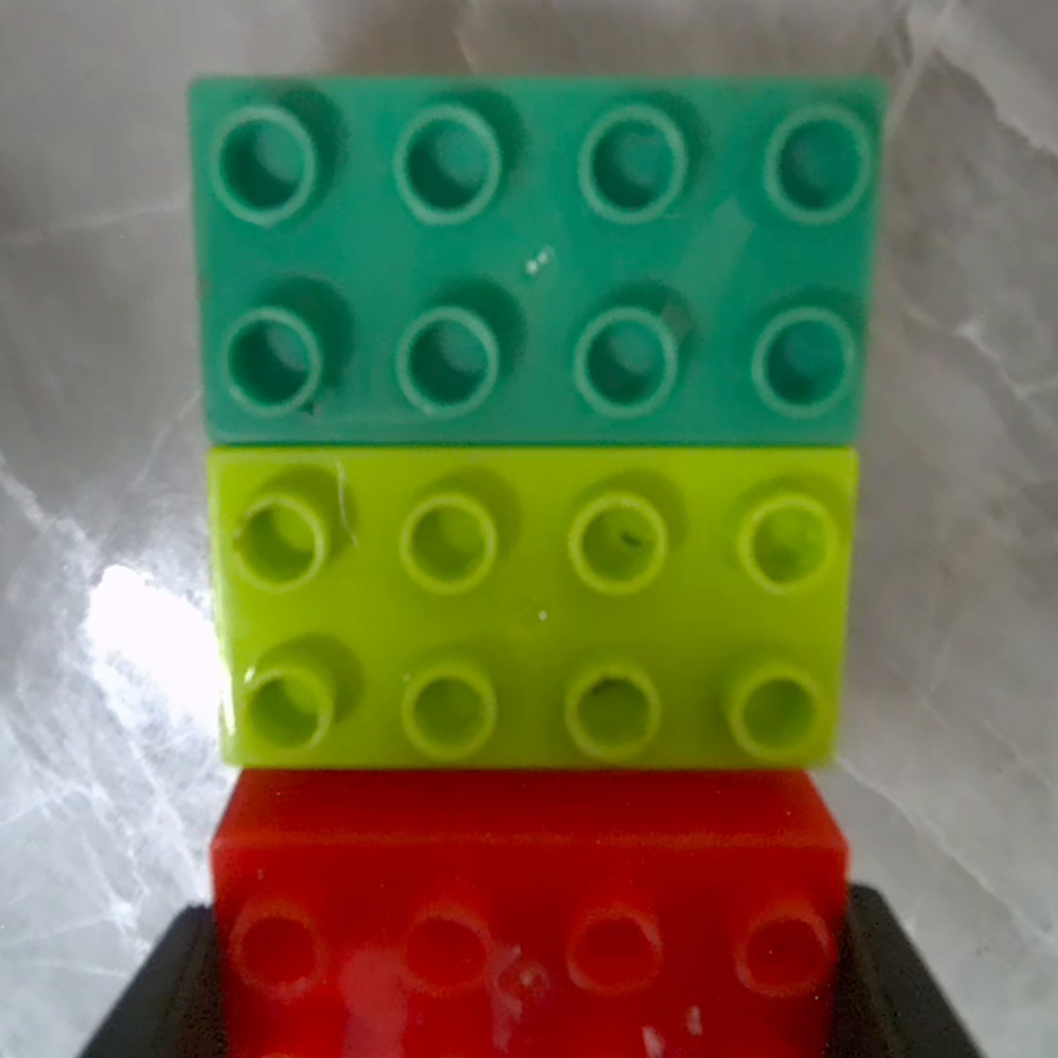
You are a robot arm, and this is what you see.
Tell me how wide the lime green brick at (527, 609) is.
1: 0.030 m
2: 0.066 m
1: 0.030 m

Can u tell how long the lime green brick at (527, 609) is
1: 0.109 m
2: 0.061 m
2: 0.061 m

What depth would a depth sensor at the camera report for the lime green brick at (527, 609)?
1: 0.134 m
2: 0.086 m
2: 0.086 m

